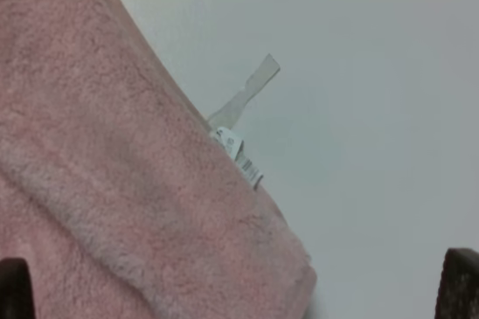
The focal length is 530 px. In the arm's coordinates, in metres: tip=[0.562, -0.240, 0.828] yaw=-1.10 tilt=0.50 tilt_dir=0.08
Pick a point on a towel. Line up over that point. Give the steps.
Towel: pixel (81, 169)
Where the gripper would land: (202, 269)
Offset right in the picture ≈ -0.035 m
Offset up in the picture ≈ 0.030 m
Picture right, in the arm's axes = (cos(yaw), sin(yaw)) = (cos(-1.10), sin(-1.10)) = (0.454, -0.891)
Picture up, in the arm's axes = (-sin(yaw), cos(yaw)) = (0.891, 0.454)
Move = offset right * picture right + offset up * picture up = -0.035 * (0.454, -0.891) + 0.030 * (0.891, 0.454) = (0.011, 0.045) m
New position = tip + move = (0.562, -0.240) + (0.011, 0.045) = (0.573, -0.195) m
Length of the move = sqrt(0.011^2 + 0.045^2) = 0.046 m
Lined up to begin with (within 0.02 m)? 0.046 >= 0.02, so no
